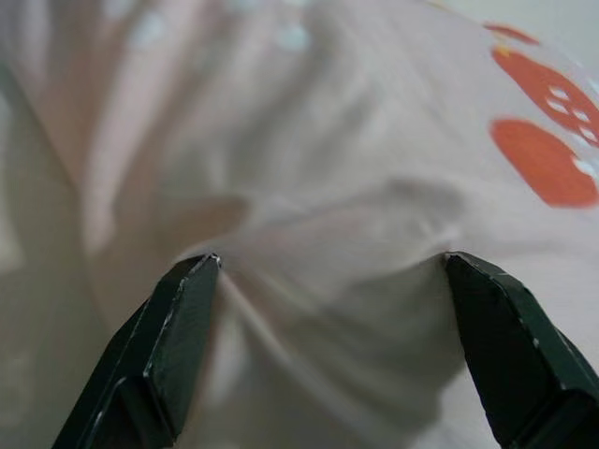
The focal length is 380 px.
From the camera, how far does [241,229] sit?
107 millimetres

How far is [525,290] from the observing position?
0.270ft

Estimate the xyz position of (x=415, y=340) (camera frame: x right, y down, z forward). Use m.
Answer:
(0.030, 0.031, 0.102)

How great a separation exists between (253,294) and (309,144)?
0.152 ft

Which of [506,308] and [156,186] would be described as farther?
[156,186]

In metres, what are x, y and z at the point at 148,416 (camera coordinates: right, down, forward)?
(-0.029, 0.035, 0.070)

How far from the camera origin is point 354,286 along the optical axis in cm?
10.5

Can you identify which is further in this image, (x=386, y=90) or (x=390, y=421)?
(x=386, y=90)

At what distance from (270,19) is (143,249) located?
0.302 feet

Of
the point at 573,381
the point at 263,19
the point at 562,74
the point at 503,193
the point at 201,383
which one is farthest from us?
the point at 562,74

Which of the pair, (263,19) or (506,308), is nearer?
(506,308)

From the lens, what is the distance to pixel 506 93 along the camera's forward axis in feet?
0.535

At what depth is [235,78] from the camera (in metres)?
0.126

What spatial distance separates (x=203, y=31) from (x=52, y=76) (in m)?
0.055

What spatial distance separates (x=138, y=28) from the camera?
13.7 centimetres

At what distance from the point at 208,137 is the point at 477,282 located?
0.283ft

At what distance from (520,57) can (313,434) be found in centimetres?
20.7

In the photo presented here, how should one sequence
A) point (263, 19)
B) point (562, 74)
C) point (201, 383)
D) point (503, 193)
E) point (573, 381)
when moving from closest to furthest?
point (573, 381) → point (201, 383) → point (503, 193) → point (263, 19) → point (562, 74)

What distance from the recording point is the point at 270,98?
0.121 meters

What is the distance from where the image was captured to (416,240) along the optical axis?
10.8 cm

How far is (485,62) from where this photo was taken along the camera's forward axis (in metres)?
0.172

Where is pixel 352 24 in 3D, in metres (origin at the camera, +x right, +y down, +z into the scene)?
(0.018, -0.073, 0.138)
